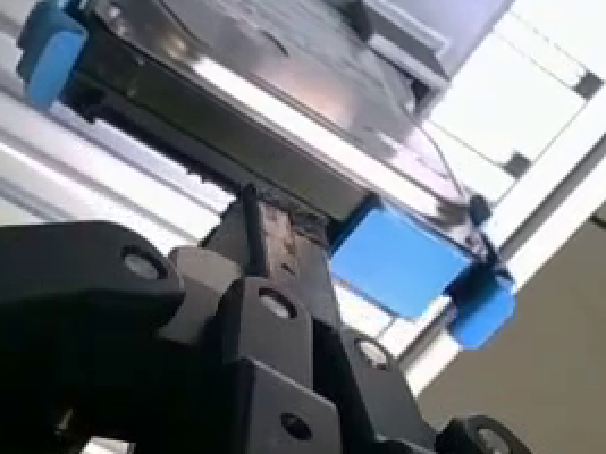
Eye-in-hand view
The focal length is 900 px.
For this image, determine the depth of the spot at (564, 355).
55.1 inches
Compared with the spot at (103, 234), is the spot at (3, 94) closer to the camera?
no
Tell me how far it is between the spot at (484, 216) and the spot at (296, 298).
4.3 inches
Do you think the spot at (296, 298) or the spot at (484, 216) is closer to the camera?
the spot at (296, 298)
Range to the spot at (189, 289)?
4.6 inches
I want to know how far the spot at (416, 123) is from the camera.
9.5 inches
